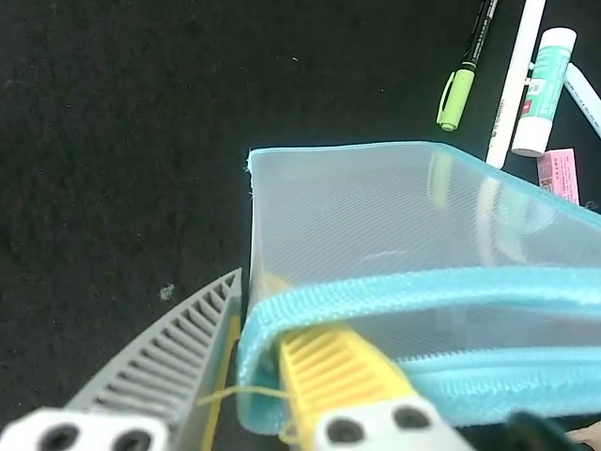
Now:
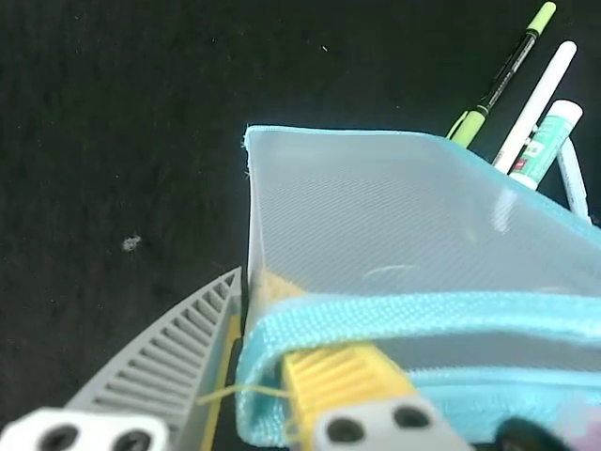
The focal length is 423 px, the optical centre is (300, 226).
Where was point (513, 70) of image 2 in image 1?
[489, 17]
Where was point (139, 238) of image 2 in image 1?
[172, 285]
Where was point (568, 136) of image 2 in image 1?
[569, 62]
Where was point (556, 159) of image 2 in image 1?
[564, 88]
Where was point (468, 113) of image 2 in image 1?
[455, 73]
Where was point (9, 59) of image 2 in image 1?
[22, 160]
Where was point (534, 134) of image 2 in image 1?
[532, 72]
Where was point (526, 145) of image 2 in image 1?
[527, 85]
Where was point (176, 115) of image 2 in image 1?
[176, 164]
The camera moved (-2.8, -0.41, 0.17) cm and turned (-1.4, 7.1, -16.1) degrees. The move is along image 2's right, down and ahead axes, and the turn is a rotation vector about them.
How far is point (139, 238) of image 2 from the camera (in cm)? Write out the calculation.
In image 1: (172, 285)
Lens distortion: small
Without the rotation = (172, 285) rotated by (1.4, -7.1, 16.1) degrees = (103, 230)
Disparity in x = 103 - 139 = -36 px
Pixels from centre = 103 - 300 = -197 px
Depth = (focal length * move right - pixels from centre * move ahead) / disparity = (423 * (-2.8) - (-197) * 0.17) / (-36) = (-1184.4 - (-33.49)) / (-36) = -1150.91 / (-36) = 32.0 cm
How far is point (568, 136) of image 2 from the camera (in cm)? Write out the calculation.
In image 1: (569, 62)
Lens distortion: small
Without the rotation = (569, 62) rotated by (1.4, -7.1, 16.1) degrees = (536, 132)
Disparity in x = 536 - 568 = -32 px
Pixels from centre = 536 - 300 = 236 px
Depth = (focal length * move right - pixels from centre * move ahead) / disparity = (423 * (-2.8) - 236 * 0.17) / (-32) = (-1184.4 - 40.12) / (-32) = -1224.52 / (-32) = 38.3 cm
